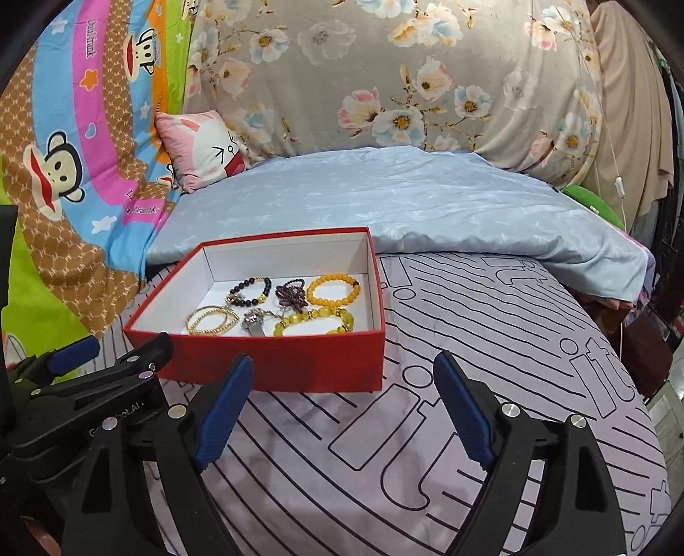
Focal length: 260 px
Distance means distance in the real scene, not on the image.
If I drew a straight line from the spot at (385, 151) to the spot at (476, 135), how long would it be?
The segment joining the spot at (385, 151) and the spot at (476, 135) has a length of 43.1 cm.
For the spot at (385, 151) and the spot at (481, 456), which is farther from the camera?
Between the spot at (385, 151) and the spot at (481, 456), the greater distance from the camera belongs to the spot at (385, 151).
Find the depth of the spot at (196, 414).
From the lens, the spot at (196, 414) is about 7.1 cm away.
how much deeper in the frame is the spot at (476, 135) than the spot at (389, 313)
The front-to-back separation from the spot at (389, 313) back to the spot at (476, 135) is 62.7 cm.
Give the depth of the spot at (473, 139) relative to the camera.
The spot at (473, 139) is at a depth of 92.1 cm.
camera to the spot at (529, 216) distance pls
The distance from the camera to the spot at (529, 216) comes out to 45.3 cm.
